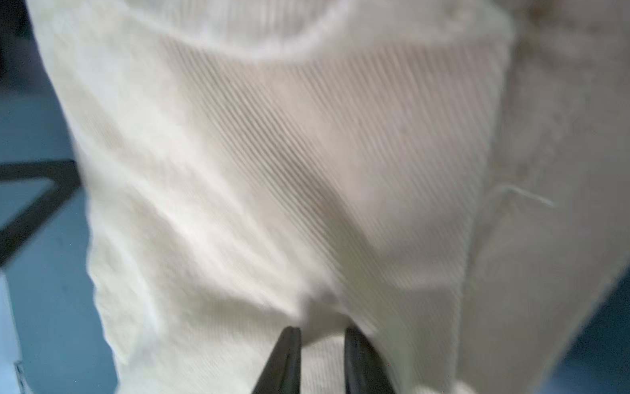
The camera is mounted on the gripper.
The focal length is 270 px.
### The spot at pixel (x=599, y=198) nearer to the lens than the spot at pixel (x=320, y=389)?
yes

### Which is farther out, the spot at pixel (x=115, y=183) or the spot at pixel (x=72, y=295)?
That would be the spot at pixel (x=72, y=295).

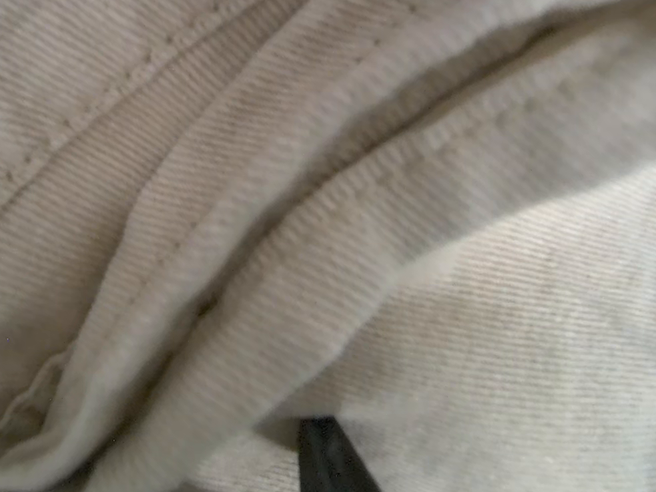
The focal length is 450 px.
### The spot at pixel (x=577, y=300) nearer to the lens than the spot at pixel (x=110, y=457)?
no

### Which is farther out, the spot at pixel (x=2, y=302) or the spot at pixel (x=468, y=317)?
That would be the spot at pixel (x=468, y=317).

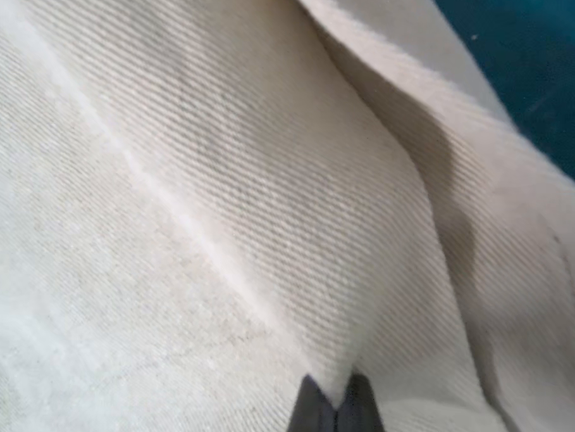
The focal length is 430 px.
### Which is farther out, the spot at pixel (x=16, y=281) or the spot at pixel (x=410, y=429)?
That would be the spot at pixel (x=16, y=281).

